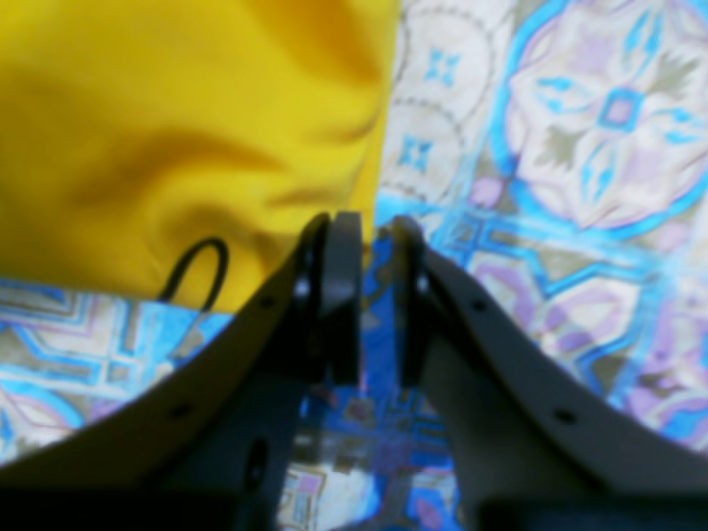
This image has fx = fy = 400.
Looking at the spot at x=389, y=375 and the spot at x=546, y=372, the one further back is the spot at x=389, y=375.
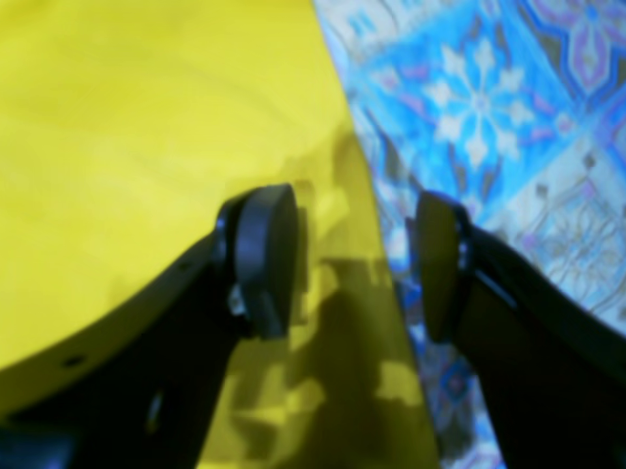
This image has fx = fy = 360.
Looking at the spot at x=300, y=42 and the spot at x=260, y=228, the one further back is the spot at x=300, y=42.
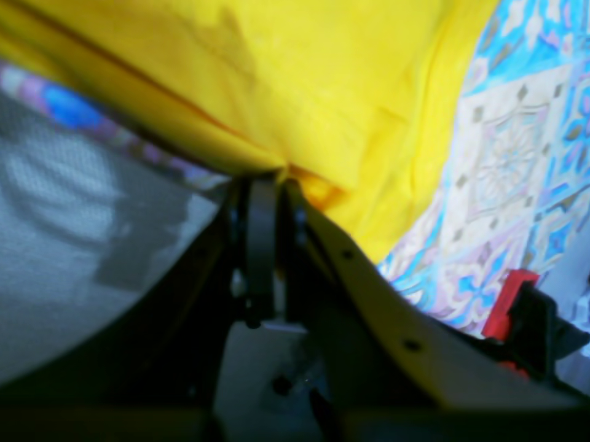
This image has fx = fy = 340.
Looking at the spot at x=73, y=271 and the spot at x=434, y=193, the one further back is the spot at x=73, y=271.
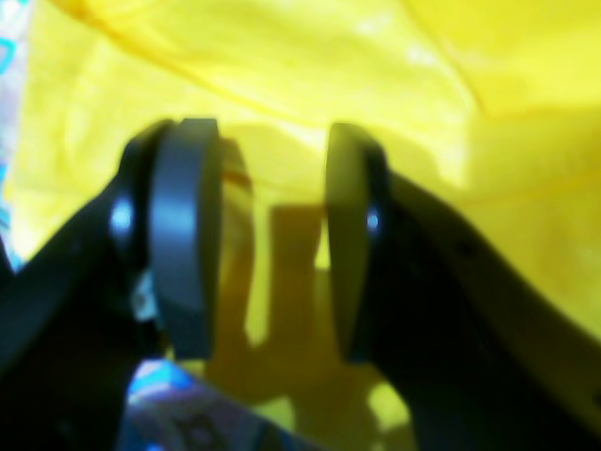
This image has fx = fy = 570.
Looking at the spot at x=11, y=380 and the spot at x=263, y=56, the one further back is the spot at x=263, y=56.
